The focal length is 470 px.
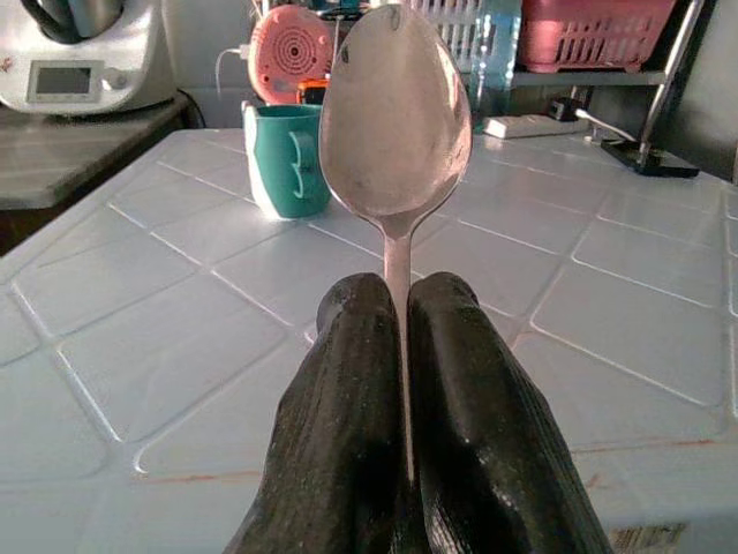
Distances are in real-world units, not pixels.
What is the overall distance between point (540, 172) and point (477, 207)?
0.167 m

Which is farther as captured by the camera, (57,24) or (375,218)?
(57,24)

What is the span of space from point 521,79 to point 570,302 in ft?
2.034

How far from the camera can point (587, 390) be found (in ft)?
0.767

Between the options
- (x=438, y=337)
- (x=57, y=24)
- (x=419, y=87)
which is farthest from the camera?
(x=57, y=24)

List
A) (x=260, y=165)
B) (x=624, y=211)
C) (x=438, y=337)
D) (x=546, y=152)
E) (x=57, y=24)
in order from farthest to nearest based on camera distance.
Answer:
(x=57, y=24)
(x=546, y=152)
(x=624, y=211)
(x=260, y=165)
(x=438, y=337)

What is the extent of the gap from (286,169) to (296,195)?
0.080ft

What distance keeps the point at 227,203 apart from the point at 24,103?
594mm

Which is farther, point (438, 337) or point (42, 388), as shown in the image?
point (42, 388)

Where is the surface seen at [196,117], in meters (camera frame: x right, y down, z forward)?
(-0.393, -0.347, 1.066)

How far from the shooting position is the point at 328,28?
2.337ft

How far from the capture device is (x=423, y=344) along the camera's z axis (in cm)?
7.5

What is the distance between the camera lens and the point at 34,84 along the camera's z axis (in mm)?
796

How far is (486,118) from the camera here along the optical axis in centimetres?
75.3

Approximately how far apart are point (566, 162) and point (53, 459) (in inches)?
24.66

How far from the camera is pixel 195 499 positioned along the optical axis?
17.6 cm

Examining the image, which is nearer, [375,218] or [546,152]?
[375,218]

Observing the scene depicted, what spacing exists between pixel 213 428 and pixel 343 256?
0.584 feet

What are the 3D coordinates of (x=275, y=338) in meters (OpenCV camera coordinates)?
(-0.053, 0.040, 0.265)

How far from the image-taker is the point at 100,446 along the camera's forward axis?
19.7 centimetres

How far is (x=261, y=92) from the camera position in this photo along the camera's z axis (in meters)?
0.729

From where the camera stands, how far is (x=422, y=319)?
80 mm

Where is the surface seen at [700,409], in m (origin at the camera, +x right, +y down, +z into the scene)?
(0.162, 0.069, 0.224)
